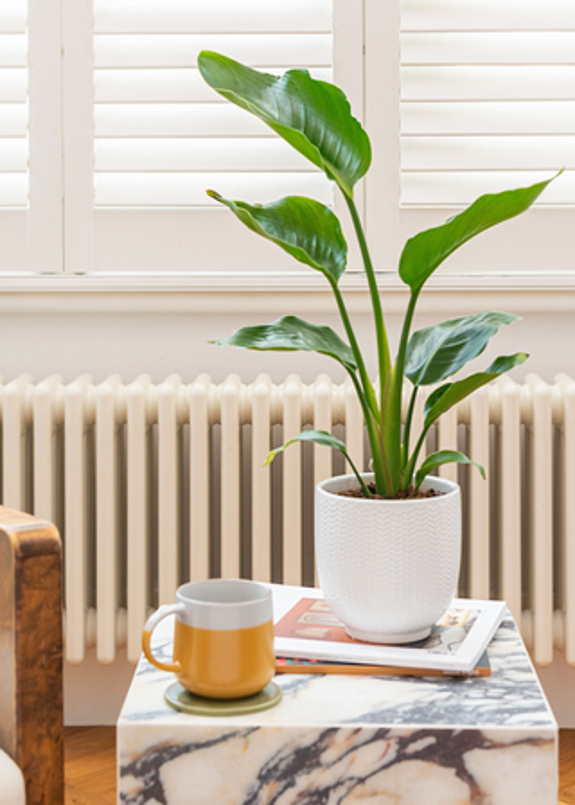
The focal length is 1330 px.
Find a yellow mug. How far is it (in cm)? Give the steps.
Location: (220, 638)
Edge pixels: (194, 583), (245, 694)
Size in the image = sqrt((245 - 194)**2 + (694 - 583)**2) = 122 px
Actual size ~ 10.2 cm
Distance = focal length * actual size / size in the image = 1330 * 10.2 / 122 = 111.2 cm
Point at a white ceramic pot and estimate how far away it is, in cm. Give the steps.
Location: (389, 559)
Edge pixels: (371, 475), (403, 642)
Size in the image = sqrt((403 - 371)**2 + (642 - 475)**2) = 170 px
Actual size ~ 15.3 cm
Distance = focal length * actual size / size in the image = 1330 * 15.3 / 170 = 119.7 cm
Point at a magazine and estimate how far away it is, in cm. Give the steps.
Location: (340, 647)
Edge pixels: (275, 628), (489, 640)
Size in the image = sqrt((489 - 275)**2 + (640 - 628)**2) = 214 px
Actual size ~ 20.1 cm
Distance = focal length * actual size / size in the image = 1330 * 20.1 / 214 = 124.9 cm
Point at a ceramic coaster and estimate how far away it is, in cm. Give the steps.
Location: (221, 705)
Edge pixels: (168, 701), (281, 699)
Size in the image = sqrt((281 - 168)**2 + (701 - 699)**2) = 113 px
Actual size ~ 9.5 cm
Distance = focal length * actual size / size in the image = 1330 * 9.5 / 113 = 111.8 cm
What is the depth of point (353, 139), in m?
1.170
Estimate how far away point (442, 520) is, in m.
1.201
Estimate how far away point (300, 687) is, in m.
1.158
